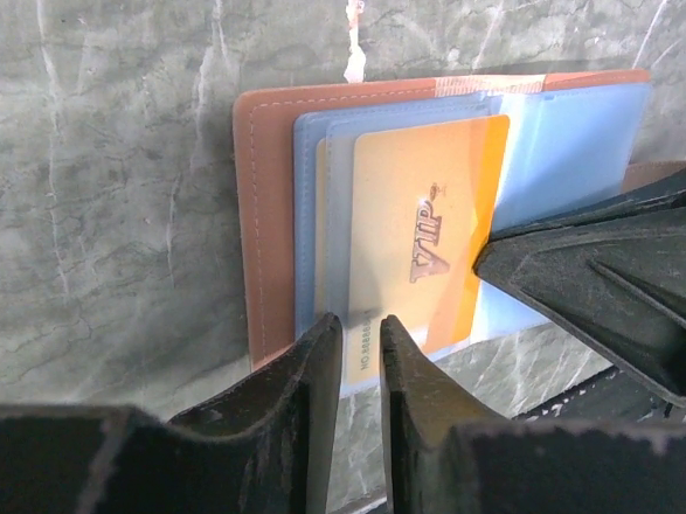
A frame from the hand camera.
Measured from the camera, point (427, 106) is 13.6 cm away.
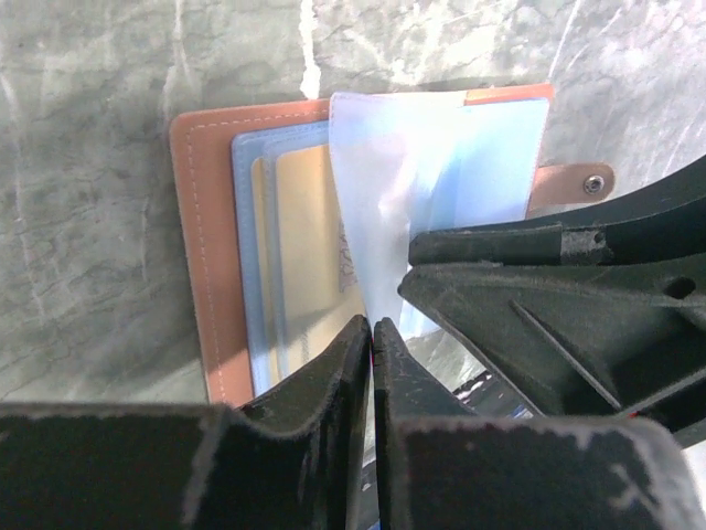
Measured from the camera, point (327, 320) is 17.0 cm away.
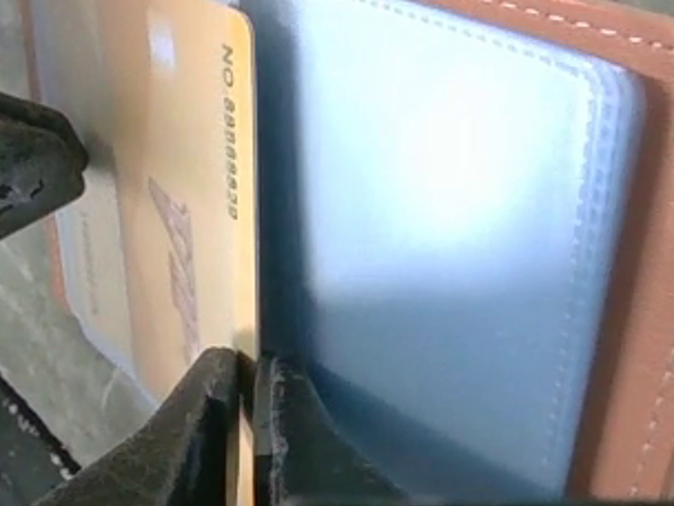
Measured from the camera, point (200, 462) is 9.8 cm away.
